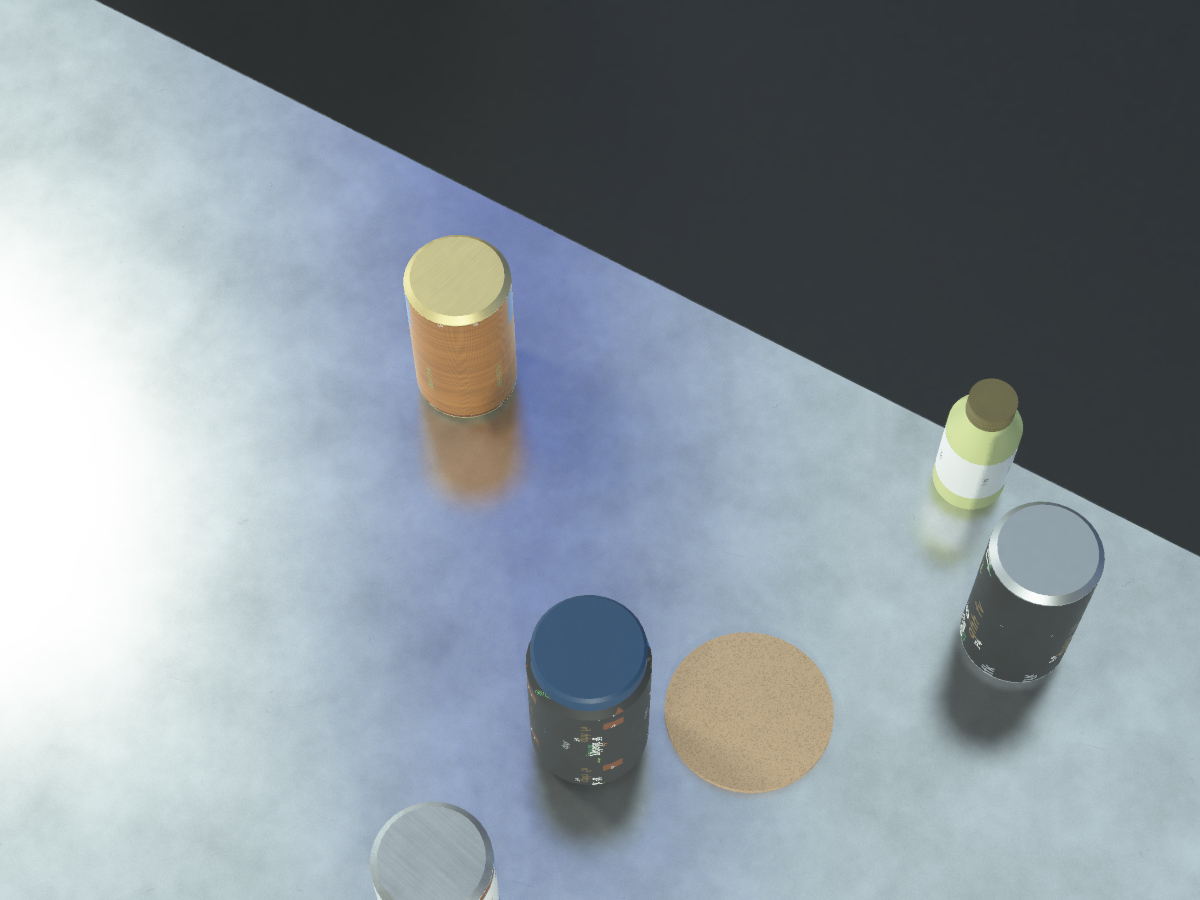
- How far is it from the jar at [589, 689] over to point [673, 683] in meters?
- Estimated: 0.15 metres.
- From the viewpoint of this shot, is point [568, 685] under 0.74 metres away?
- no
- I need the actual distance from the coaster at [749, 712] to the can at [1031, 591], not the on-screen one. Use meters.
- 0.19 metres or so.
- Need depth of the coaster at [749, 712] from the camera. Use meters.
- 1.33 metres or so.
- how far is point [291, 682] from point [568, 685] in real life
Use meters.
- Roughly 0.22 metres.
